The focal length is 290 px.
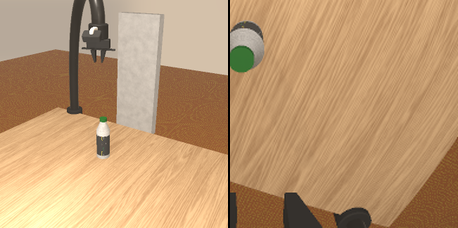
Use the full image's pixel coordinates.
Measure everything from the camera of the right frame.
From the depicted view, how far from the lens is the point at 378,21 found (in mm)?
512

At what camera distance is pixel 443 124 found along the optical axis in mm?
652

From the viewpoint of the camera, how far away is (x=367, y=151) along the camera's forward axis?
2.049 ft

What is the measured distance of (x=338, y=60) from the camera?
521 millimetres

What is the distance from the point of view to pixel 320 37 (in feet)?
1.62

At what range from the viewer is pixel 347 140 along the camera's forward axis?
0.60 metres

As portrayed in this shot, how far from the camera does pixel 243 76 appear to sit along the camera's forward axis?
483mm

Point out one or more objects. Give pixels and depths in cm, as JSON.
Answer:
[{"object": "bottle", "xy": [241, 53], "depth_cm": 30.0}]

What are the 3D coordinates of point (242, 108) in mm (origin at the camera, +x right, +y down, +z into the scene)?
(-188, -12, 507)

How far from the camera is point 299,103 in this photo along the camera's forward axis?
0.54m
